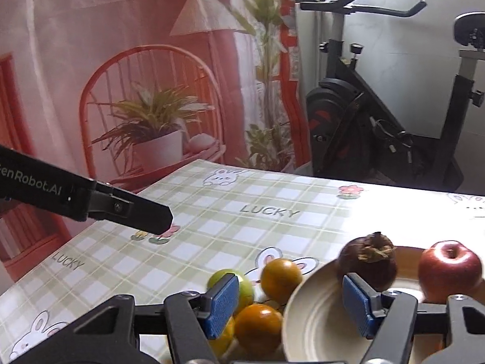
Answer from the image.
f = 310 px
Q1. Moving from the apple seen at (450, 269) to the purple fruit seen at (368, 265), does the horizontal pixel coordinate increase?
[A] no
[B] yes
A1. [A]

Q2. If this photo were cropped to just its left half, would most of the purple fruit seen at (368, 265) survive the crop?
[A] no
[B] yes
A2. [A]

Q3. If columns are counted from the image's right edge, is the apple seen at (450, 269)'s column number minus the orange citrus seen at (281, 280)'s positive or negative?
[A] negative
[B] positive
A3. [A]

